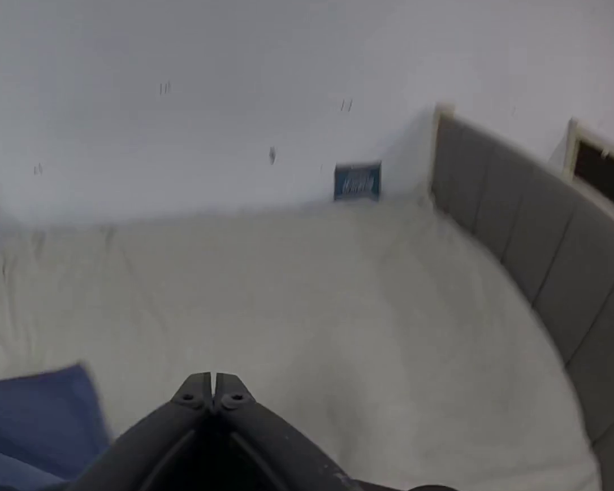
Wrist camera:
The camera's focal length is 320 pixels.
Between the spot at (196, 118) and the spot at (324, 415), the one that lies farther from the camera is the spot at (196, 118).
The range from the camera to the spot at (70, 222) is 1.116 metres.
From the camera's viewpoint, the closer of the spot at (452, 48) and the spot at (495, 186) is the spot at (495, 186).
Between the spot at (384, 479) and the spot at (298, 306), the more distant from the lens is the spot at (298, 306).
